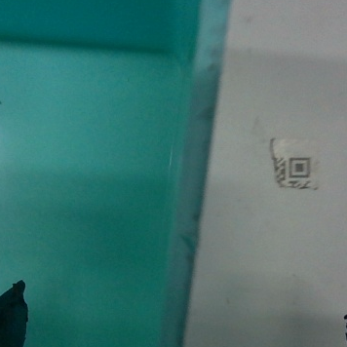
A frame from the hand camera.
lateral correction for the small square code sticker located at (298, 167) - Right 4.7 cm
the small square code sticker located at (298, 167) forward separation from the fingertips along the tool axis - 6.4 cm
